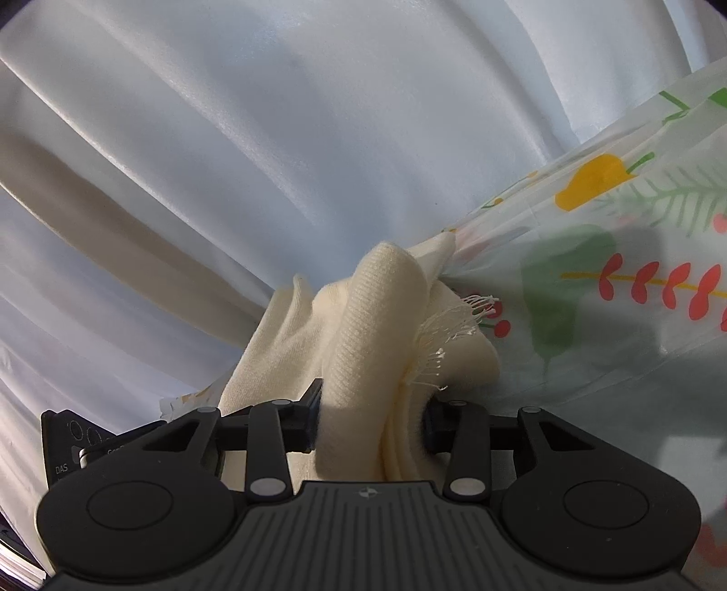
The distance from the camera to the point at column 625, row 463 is 2.1 inches.
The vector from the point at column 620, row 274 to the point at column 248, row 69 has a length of 11.9 inches.
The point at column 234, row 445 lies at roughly 3.3 inches from the camera.
